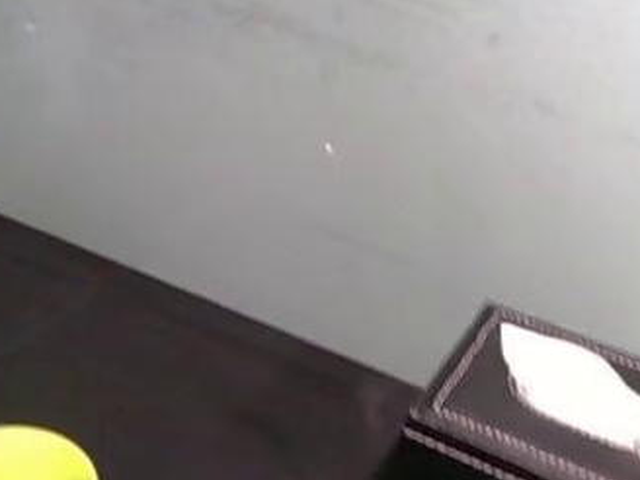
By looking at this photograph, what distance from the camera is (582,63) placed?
0.67 metres

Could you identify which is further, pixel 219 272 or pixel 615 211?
pixel 219 272

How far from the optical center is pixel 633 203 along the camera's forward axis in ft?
2.23

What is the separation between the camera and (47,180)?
3.249 feet

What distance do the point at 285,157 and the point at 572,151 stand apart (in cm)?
28.3

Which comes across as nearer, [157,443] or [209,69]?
[157,443]

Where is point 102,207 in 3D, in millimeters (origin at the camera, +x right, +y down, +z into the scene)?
(-274, -40, 960)

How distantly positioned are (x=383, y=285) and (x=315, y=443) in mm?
373

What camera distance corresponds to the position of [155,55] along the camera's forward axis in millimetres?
850

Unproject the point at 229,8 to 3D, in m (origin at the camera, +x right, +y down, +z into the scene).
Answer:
(-0.092, -0.228, 0.793)

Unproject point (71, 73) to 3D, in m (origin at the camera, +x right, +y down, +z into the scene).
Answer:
(-0.293, -0.195, 0.911)

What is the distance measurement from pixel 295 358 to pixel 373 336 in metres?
0.32

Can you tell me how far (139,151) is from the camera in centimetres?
90.3

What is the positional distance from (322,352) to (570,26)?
341mm

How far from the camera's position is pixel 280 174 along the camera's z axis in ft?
2.71

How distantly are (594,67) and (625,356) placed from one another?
0.32 m

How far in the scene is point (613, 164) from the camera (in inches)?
26.65

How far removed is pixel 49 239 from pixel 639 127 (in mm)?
489

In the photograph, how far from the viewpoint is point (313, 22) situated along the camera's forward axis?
757 mm

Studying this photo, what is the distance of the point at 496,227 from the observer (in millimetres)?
738

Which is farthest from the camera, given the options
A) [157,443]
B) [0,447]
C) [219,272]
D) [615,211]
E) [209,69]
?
[219,272]

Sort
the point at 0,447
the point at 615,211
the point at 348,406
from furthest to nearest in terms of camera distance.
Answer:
the point at 615,211
the point at 348,406
the point at 0,447

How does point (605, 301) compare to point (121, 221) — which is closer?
point (605, 301)
